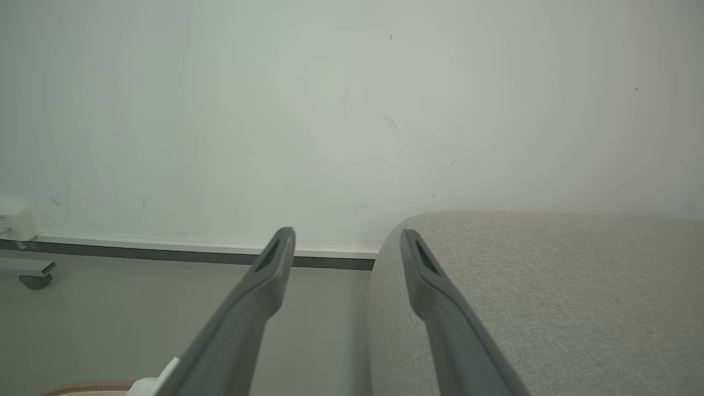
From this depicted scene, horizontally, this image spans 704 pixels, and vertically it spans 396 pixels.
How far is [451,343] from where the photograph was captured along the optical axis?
67mm

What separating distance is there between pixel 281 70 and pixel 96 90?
420mm

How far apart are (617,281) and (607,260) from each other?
3.9 cm

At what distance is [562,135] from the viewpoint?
1.971ft

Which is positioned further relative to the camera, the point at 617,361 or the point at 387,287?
the point at 387,287

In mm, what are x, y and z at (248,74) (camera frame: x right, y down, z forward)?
(-208, -298, 557)

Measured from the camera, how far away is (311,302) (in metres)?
0.702

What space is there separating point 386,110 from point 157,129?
52.4 centimetres

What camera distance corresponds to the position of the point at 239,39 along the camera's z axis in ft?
1.722

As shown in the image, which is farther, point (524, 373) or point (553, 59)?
point (553, 59)

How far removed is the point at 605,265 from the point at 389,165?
1.464ft

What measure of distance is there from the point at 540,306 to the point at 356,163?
0.481 meters

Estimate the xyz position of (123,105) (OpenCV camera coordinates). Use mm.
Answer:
(-504, -253, 589)

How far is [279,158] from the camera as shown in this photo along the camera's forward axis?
25.46 inches

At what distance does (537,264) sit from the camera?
30.6 cm

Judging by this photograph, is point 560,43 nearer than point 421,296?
No

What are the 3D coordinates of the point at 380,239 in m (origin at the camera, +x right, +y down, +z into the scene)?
(0.089, 0.060, 0.764)

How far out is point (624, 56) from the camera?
1.678 ft

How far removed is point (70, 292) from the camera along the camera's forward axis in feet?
2.232

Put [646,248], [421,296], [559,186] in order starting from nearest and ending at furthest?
[421,296], [646,248], [559,186]

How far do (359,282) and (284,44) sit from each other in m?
0.600

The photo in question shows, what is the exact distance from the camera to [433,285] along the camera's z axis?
0.081 metres

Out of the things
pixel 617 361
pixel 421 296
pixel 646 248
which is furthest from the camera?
pixel 646 248
